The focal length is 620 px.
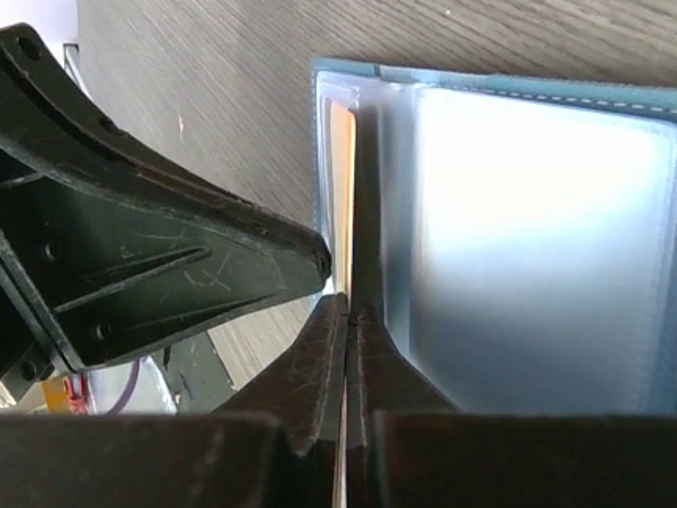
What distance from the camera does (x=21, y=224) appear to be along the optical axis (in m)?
0.175

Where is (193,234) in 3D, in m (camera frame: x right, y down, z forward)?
(-0.042, -0.006, 0.182)

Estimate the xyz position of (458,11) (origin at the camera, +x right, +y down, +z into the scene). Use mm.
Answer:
(29, -58, 143)

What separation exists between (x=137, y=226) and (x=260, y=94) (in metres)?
0.091

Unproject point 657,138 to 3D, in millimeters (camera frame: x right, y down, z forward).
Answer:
(51, -18, 96)

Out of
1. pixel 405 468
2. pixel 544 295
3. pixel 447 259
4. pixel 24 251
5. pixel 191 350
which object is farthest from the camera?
pixel 191 350

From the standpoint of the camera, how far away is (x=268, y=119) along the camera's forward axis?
0.245 meters

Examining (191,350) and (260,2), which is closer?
(260,2)

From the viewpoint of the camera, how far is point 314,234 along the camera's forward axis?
19.4 centimetres

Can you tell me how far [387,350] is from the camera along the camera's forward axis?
0.350 feet

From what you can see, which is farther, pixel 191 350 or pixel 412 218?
pixel 191 350

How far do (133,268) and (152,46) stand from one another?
233mm

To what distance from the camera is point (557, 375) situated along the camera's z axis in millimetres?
122

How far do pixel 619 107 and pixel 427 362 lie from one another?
3.23 inches

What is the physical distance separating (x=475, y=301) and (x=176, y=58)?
0.846ft

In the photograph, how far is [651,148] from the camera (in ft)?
0.318

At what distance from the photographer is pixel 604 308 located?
0.359ft

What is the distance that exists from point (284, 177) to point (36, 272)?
9.6 cm

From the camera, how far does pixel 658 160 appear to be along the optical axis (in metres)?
0.096

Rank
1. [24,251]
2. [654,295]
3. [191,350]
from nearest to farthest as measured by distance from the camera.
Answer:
[654,295] → [24,251] → [191,350]

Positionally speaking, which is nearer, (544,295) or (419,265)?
(544,295)

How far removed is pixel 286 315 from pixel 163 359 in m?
0.207

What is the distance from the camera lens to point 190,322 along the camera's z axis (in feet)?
0.632
